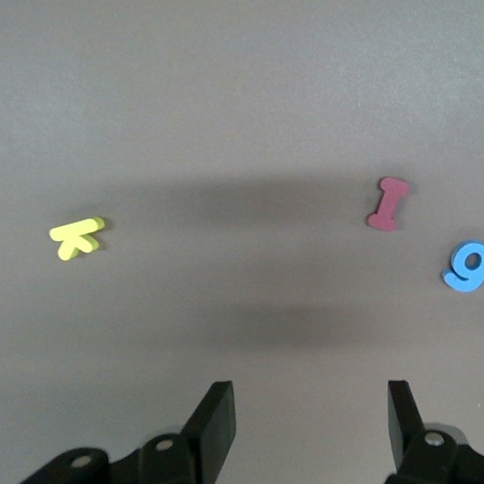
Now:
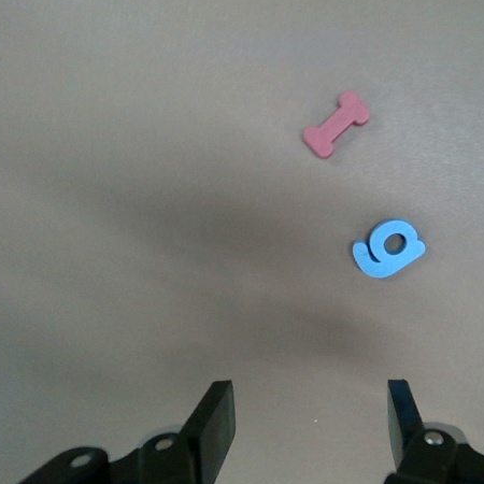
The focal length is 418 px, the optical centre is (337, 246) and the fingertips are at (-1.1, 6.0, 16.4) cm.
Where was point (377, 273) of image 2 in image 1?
[469, 288]
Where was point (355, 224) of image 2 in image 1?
[435, 260]
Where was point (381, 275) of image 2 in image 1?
[472, 288]
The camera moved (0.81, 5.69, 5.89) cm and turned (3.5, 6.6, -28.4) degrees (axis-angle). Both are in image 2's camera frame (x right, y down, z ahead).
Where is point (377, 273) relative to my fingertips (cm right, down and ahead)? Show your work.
In image 1: (469, 288)
Lens distortion: small
With the camera's turn undone = (469, 288) rotated by (-3.5, -6.6, 28.4) degrees = (380, 357)
Disparity in y = 357 - 273 = 84 px
Pixels from centre = 357 - 246 = 111 px
Depth = (focal length · move down - pixels from centre · move ahead) / disparity = (418 · 5.69 - 111 · 5.89) / 84 = (2378.42 - 653.79) / 84 = 1724.63 / 84 = 20.5 cm
Right of the camera = (x - centre x) · depth / focal length = (377 - 337) · 20.5 / 418 = 2.0 cm
Down from the camera = (y - centre y) · depth / focal length = (273 - 246) · 20.5 / 418 = 1.3 cm
From the fingertips = (right, down, depth) - fingertips = (2.0, 1.3, 20.5) - (-1.1, 6.0, 16.4) = (3.1, -4.7, 4.1) cm
If I closed now, would that point be between the fingertips? no
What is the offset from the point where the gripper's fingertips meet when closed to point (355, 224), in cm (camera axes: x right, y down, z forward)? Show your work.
In image 1: (435, 260)
Lens distortion: small
With the camera's turn undone = (435, 260) rotated by (-3.5, -6.6, 28.4) degrees = (363, 317)
Disparity in y = 317 - 224 = 93 px
Pixels from centre = 317 - 246 = 71 px
Depth = (focal length · move down - pixels from centre · move ahead) / disparity = (418 · 5.69 - 71 · 5.89) / 93 = (2378.42 - 418.19) / 93 = 1960.23 / 93 = 21.1 cm
Right of the camera = (x - centre x) · depth / focal length = (355 - 337) · 21.1 / 418 = 0.9 cm
Down from the camera = (y - centre y) · depth / focal length = (224 - 246) · 21.1 / 418 = -1.1 cm
From the fingertips = (right, down, depth) - fingertips = (0.9, -1.1, 21.1) - (-1.1, 6.0, 16.4) = (2.0, -7.1, 4.7) cm
If I closed now, would that point be between the fingertips? no
